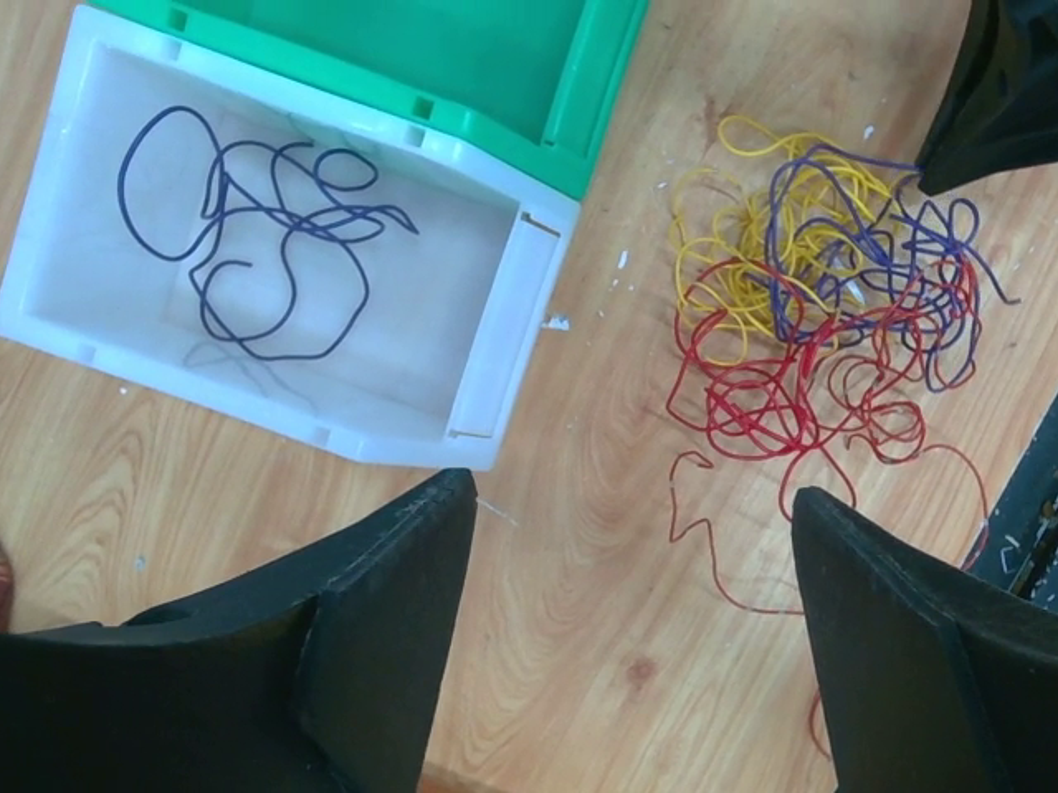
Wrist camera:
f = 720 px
<question>Can you estimate how wide the white bin actually is? No need to be exact. Tell me briefly.</question>
<answer>Around 118 millimeters, I'd say.</answer>
<question>How far into the scene is the white bin, counting from the camera? No need to be exact. Tell me briefly.</question>
<answer>The camera is 331 millimeters from the white bin.</answer>
